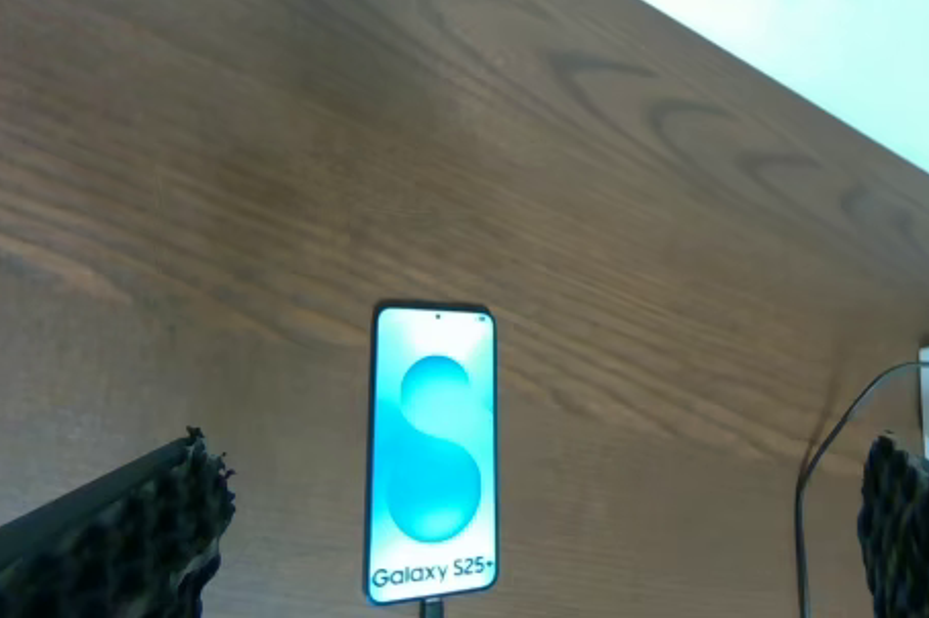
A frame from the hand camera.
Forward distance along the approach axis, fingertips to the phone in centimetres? 19.8
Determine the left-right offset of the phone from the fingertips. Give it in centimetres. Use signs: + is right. -6.6
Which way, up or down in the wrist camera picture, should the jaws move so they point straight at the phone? down
